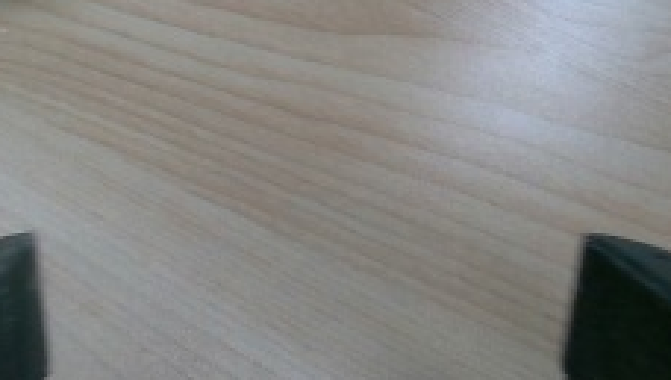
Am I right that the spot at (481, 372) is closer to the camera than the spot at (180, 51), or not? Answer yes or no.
Yes

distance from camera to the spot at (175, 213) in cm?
13

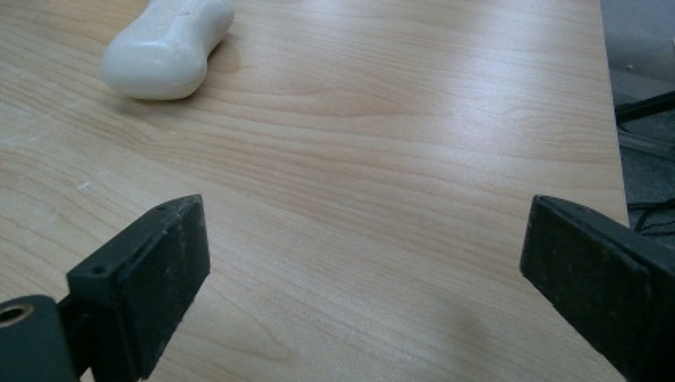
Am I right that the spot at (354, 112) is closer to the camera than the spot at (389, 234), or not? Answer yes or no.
No

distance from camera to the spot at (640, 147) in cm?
109

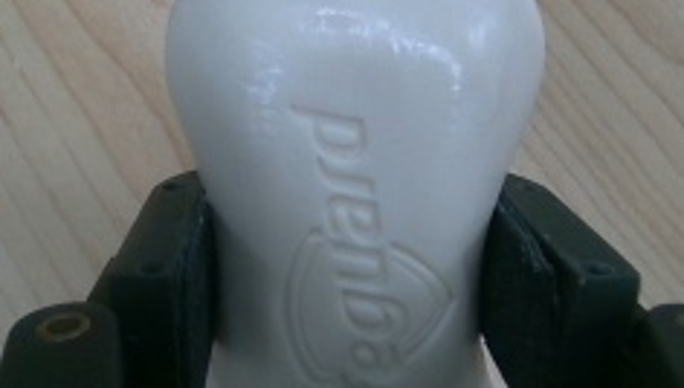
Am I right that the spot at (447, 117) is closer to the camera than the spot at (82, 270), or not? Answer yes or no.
Yes

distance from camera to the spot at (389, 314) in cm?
9

